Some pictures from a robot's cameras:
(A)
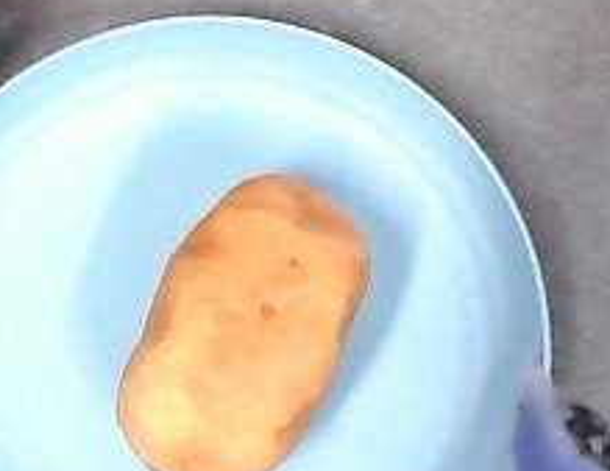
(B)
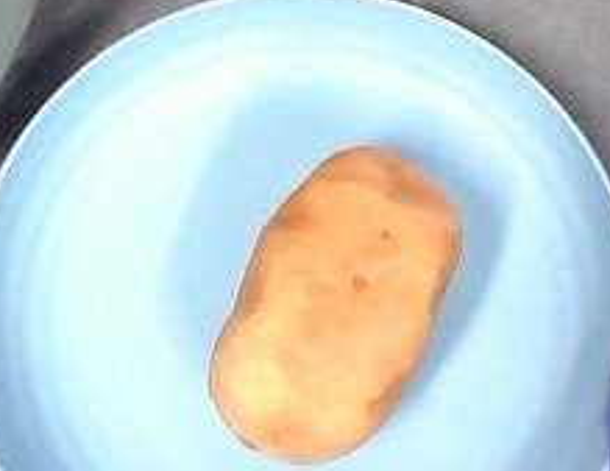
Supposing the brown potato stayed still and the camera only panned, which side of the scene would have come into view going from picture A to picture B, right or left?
left

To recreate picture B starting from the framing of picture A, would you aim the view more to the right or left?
left

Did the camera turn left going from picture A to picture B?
yes

